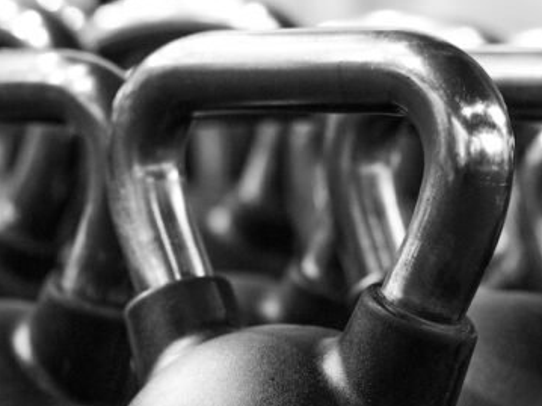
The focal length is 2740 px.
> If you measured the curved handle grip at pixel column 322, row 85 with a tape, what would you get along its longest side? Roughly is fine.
15cm
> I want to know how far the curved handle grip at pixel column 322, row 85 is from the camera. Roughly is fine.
102cm
